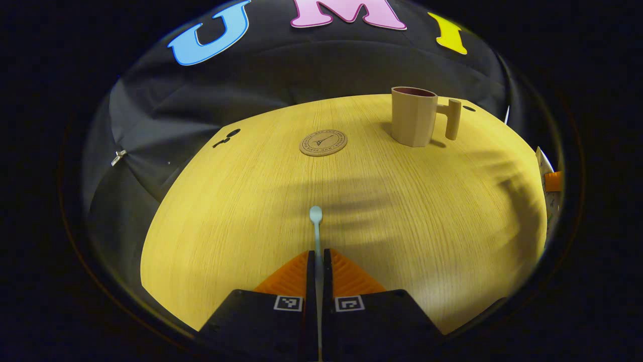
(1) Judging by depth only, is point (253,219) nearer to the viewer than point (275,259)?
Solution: No
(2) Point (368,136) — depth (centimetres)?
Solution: 28.8 centimeters
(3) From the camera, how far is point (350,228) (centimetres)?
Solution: 16.4 centimeters
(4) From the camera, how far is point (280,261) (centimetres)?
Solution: 15.1 centimeters
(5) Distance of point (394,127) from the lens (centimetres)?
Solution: 24.5 centimeters
